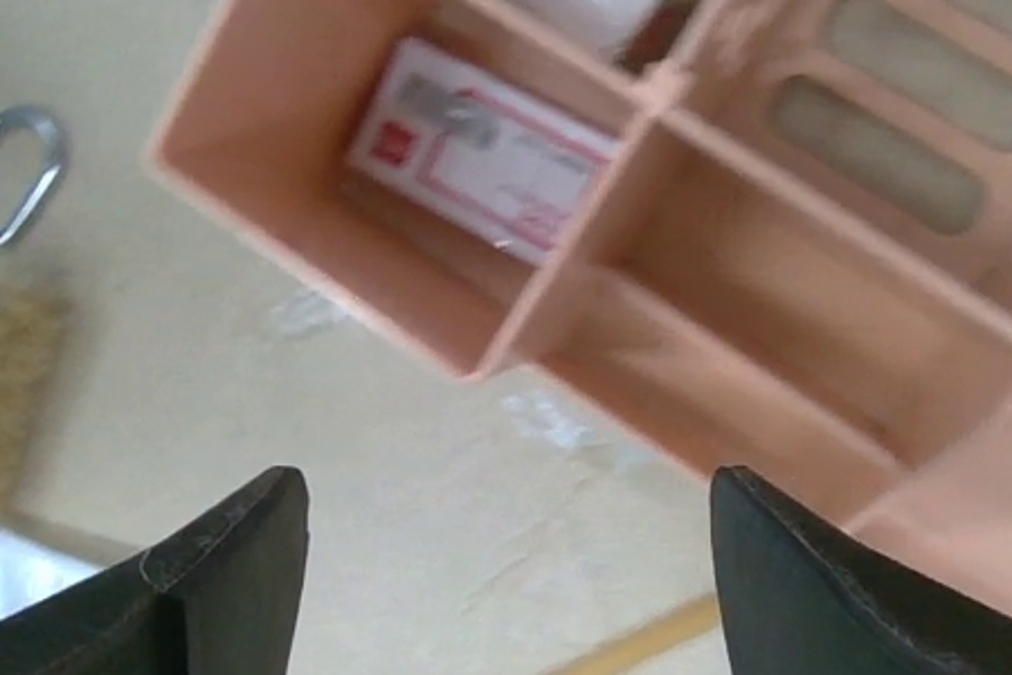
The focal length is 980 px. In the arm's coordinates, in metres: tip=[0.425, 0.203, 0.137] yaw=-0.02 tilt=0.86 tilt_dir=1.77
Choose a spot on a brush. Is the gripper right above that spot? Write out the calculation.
Brush: at (25, 307)
Where the gripper would land: (595, 429)
Offset right in the image ~ -0.178 m
Offset up in the image ~ 0.029 m
Image right, in the arm's axes = (cos(yaw), sin(yaw)) = (cos(-0.02), sin(-0.02)) = (1.000, -0.020)
Image up, in the arm's axes = (-sin(yaw), cos(yaw)) = (0.020, 1.000)
Move = offset right * image right + offset up * image up = -0.178 * (1.000, -0.020) + 0.029 * (0.020, 1.000) = (-0.177, 0.033) m
New position = tip + move = (0.425, 0.203) + (-0.177, 0.033) = (0.248, 0.236) m
Distance to move = sqrt((-0.177)**2 + 0.033**2) = 0.180 m
Lined up (within 0.02 m)? 0.180 >= 0.02, so no
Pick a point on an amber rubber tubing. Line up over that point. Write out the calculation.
Amber rubber tubing: at (687, 622)
Where the gripper would land: (595, 429)
Offset right in the image ~ 0.018 m
Offset up in the image ~ -0.058 m
Image right, in the arm's axes = (cos(yaw), sin(yaw)) = (cos(-0.02), sin(-0.02)) = (1.000, -0.020)
Image up, in the arm's axes = (-sin(yaw), cos(yaw)) = (0.020, 1.000)
Move = offset right * image right + offset up * image up = 0.018 * (1.000, -0.020) + (-0.058) * (0.020, 1.000) = (0.017, -0.058) m
New position = tip + move = (0.425, 0.203) + (0.017, -0.058) = (0.442, 0.145) m
Distance to move = sqrt(0.017**2 + (-0.058)**2) = 0.060 m
Lined up already (within 0.02 m)? 0.060 >= 0.02, so no
